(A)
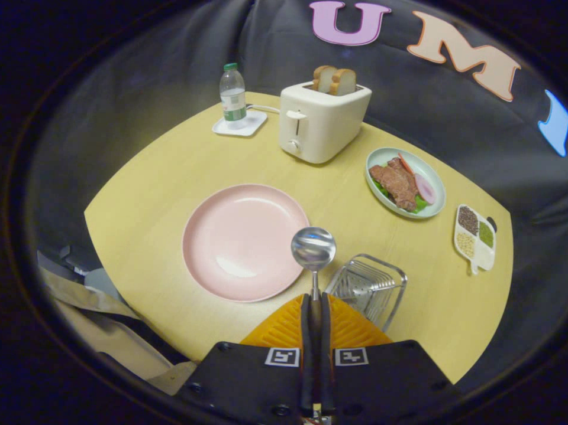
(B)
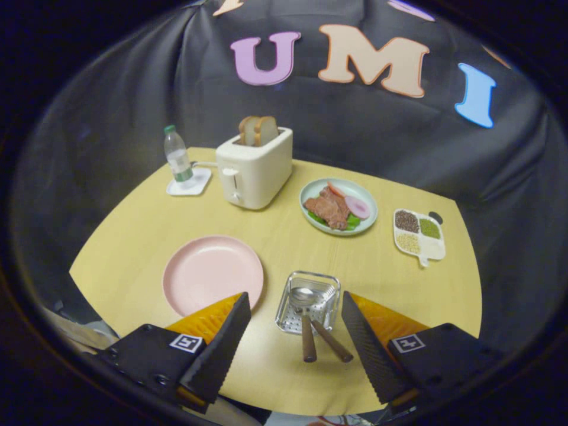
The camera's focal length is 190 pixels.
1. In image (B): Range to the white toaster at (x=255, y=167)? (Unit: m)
0.392 metres, roughly.
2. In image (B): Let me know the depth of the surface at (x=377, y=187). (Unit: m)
0.562 metres from the camera.
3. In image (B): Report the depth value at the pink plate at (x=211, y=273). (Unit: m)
Maybe 0.355 metres.
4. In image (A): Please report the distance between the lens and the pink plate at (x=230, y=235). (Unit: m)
Depth: 0.318 metres.
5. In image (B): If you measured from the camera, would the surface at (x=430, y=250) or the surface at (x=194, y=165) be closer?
The surface at (x=430, y=250) is nearer.
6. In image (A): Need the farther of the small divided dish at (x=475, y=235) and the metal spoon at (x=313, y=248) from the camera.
Looks like the small divided dish.
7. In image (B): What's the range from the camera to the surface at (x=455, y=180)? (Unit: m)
Its depth is about 0.510 metres.
